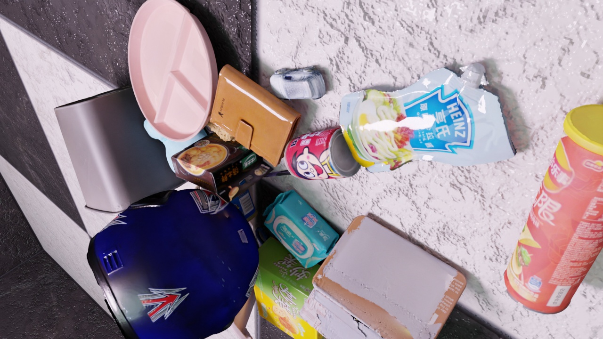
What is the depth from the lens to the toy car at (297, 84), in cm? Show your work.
Edges: (269, 82), (325, 82)
True span across the line of sight ≈ 7.4 cm
Span in pixels = 325 - 269 = 56 px
Focal length ≈ 430 px
Distance from the camera = focal length * true span / span in pixels = 430 * 7.4 / 56 = 56.8 cm
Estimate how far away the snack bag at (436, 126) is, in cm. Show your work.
Edges: (346, 143), (500, 105)
True span across the line of sight ≈ 17.8 cm
Span in pixels = sqrt((500 - 346)^2 + (143 - 105)^2) = 159 px
Distance from the camera = focal length * true span / span in pixels = 430 * 17.8 / 159 = 48.1 cm
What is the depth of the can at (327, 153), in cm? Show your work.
Edges: (285, 164), (360, 164)
True span across the line of sight ≈ 10.2 cm
Span in pixels = 360 - 285 = 75 px
Distance from the camera = focal length * true span / span in pixels = 430 * 10.2 / 75 = 58.5 cm
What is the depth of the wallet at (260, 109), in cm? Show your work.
Edges: (215, 90), (289, 141)
True span across the line of sight ≈ 13.1 cm
Span in pixels = sqrt((289 - 215)^2 + (141 - 90)^2) = 90 px
Distance from the camera = focal length * true span / span in pixels = 430 * 13.1 / 90 = 62.6 cm
